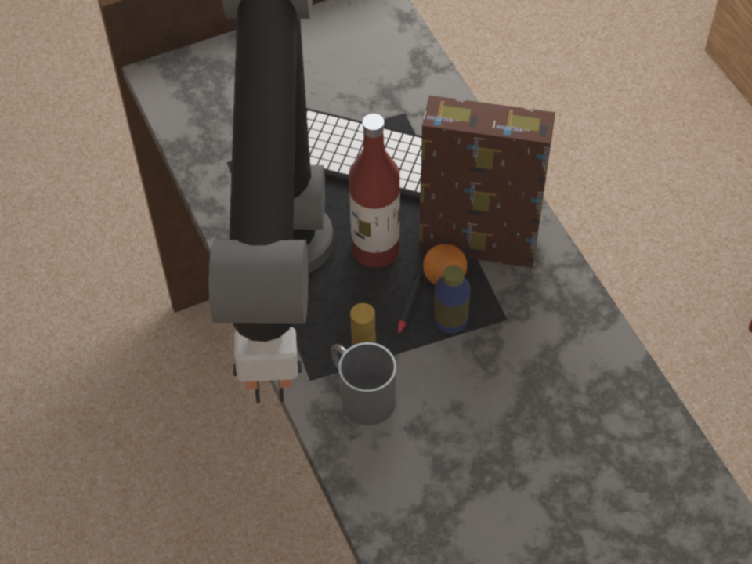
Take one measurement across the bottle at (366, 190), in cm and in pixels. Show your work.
True size: about 7.3 cm
Opposite edges: (349, 190), (399, 190)
Apparent size = 399 - 349 = 50 px
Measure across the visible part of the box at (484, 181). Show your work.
True size: about 18.1 cm
Opposite edges: (421, 172), (543, 190)
Apparent size = sqrt((543 - 421)^2 + (190 - 172)^2) = 123 px
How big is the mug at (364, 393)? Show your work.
True size: about 12.0 cm
Opposite edges: (362, 343), (366, 424)
Apparent size = sqrt((366 - 362)^2 + (424 - 343)^2) = 81 px
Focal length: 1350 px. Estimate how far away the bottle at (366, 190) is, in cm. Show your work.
Depth = focal length * true size / apparent size = 1350 * 7.3 / 50 = 197.1 cm
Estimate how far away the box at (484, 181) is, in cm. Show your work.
Depth = focal length * true size / apparent size = 1350 * 18.1 / 123 = 198.7 cm
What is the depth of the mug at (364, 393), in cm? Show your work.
Depth = focal length * true size / apparent size = 1350 * 12.0 / 81 = 200.0 cm
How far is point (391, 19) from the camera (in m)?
2.452
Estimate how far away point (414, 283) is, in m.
2.099
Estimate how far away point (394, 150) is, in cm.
224.9
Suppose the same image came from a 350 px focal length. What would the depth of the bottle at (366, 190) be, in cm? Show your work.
Depth = focal length * true size / apparent size = 350 * 7.3 / 50 = 51.1 cm
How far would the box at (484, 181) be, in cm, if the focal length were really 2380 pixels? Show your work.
Depth = focal length * true size / apparent size = 2380 * 18.1 / 123 = 350.2 cm
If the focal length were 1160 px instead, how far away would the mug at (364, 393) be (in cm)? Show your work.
Depth = focal length * true size / apparent size = 1160 * 12.0 / 81 = 171.9 cm
